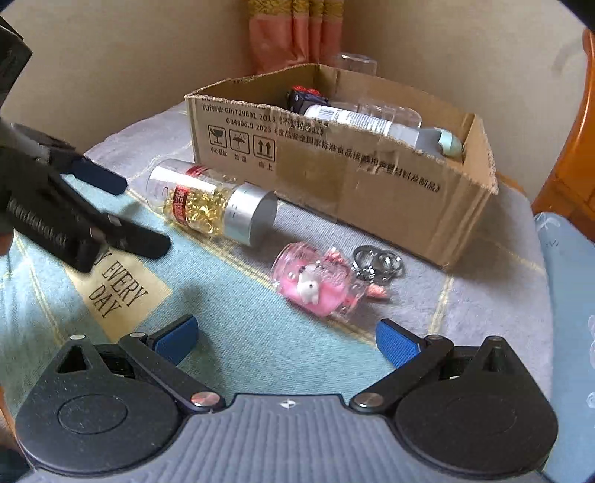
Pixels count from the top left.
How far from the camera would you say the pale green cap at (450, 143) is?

0.274 m

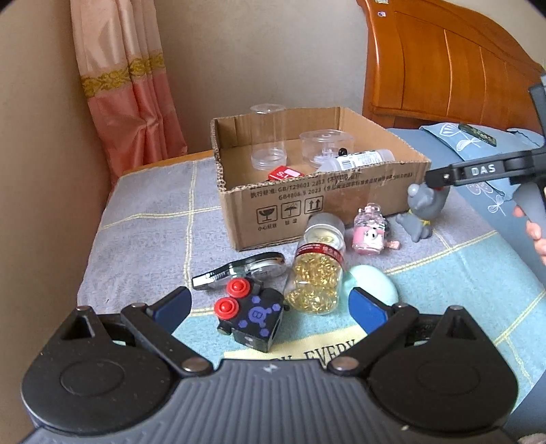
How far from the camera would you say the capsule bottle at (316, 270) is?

0.199 m

